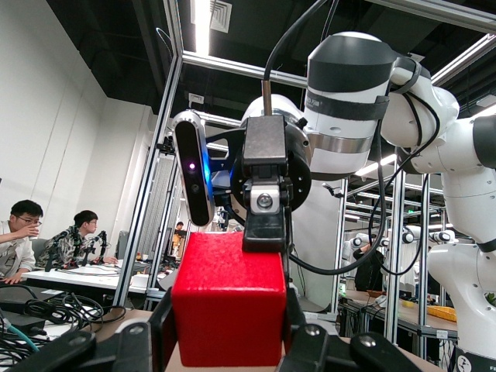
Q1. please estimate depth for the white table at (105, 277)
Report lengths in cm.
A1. 196.1 cm

